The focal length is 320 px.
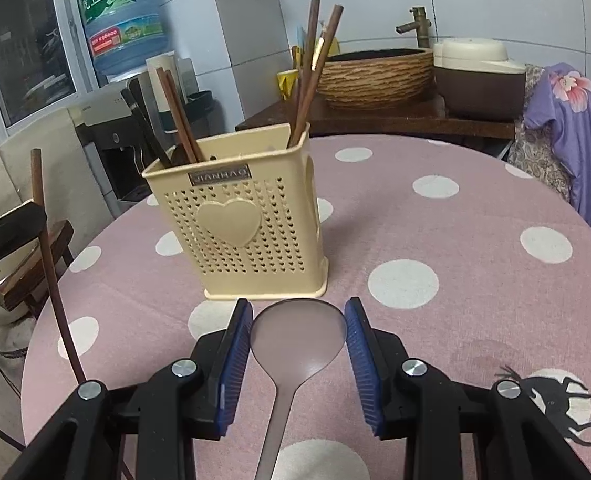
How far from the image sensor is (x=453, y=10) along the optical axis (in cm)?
80.5

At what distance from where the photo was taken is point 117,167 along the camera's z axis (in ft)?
3.242

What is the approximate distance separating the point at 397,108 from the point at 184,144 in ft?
2.189

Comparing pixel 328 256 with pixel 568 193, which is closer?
pixel 328 256

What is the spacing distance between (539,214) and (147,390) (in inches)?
17.73

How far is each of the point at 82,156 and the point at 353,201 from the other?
1005mm

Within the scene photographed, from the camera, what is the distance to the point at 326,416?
0.697ft

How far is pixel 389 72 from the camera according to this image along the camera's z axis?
0.701 metres

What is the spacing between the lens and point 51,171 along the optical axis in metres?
0.838

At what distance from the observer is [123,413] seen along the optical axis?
0.208 feet

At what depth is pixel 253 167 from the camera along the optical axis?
0.234 m

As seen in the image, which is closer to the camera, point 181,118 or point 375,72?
point 181,118

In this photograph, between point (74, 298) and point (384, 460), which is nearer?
point (384, 460)

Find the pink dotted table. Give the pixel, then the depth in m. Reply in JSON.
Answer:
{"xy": [482, 222], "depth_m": 0.349}

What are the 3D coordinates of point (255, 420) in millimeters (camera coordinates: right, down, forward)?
(-31, 139, 219)

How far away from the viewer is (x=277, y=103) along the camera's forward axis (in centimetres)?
111.1

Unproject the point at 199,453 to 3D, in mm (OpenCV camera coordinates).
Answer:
(-73, 164, 199)

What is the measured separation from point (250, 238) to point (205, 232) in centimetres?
4.3

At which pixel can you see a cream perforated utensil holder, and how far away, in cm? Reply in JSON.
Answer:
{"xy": [245, 222], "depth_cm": 26.8}

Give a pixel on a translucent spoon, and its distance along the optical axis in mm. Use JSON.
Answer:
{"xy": [292, 348], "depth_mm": 117}
